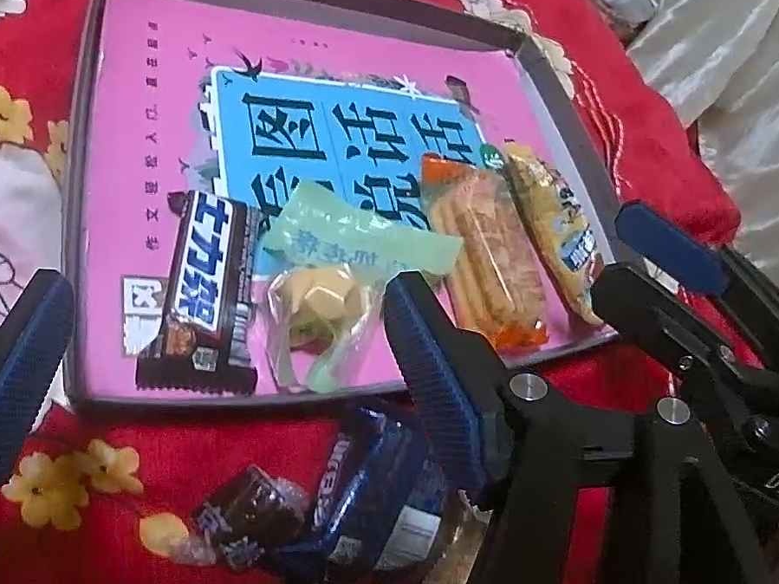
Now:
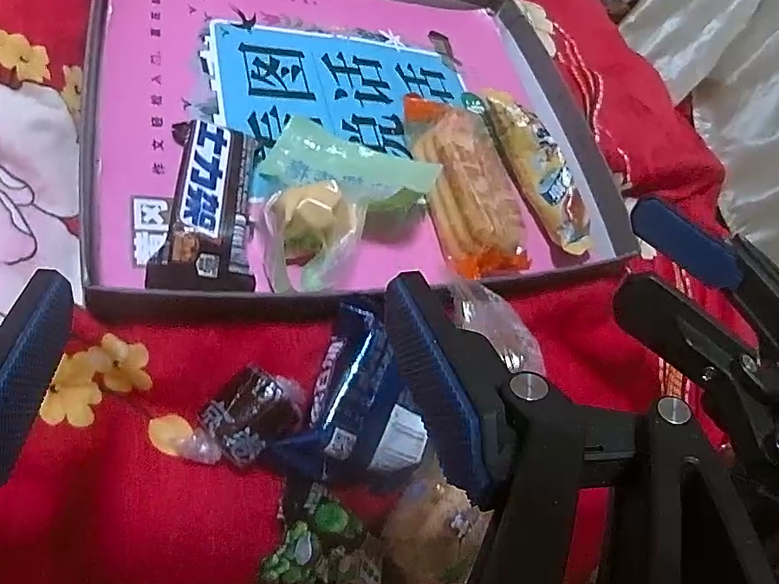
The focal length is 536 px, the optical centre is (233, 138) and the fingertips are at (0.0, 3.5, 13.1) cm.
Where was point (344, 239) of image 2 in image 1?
[355, 328]
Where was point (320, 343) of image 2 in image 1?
[325, 445]
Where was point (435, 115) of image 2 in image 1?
[454, 177]
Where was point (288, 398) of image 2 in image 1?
[290, 506]
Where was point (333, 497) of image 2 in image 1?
out of view
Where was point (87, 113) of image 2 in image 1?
[75, 172]
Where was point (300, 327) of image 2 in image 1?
[304, 429]
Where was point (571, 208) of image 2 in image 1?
[593, 274]
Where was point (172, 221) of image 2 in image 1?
[166, 307]
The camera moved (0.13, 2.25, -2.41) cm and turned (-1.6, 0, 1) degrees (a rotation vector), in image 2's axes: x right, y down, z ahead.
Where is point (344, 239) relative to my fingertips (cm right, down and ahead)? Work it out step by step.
Match in image 1: (355, 328)
Lens distortion: too large to triangulate
Depth ~ 20.6 cm
Right of the camera ~ 4.4 cm
Down from the camera ~ 4.0 cm
Offset = (right, down, depth) - fingertips = (4.4, 4.0, 20.6) - (0.0, 3.5, 13.1) = (4.4, 0.5, 7.5) cm
Between the fingers? no
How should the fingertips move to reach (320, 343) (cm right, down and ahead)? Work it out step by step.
Match in image 1: (325, 445)
Lens distortion: too large to triangulate
Depth ~ 19.1 cm
Right of the camera ~ 3.3 cm
Down from the camera ~ 7.8 cm
Offset = (right, down, depth) - fingertips = (3.3, 7.8, 19.1) - (0.0, 3.5, 13.1) = (3.3, 4.3, 6.0) cm
Between the fingers? no
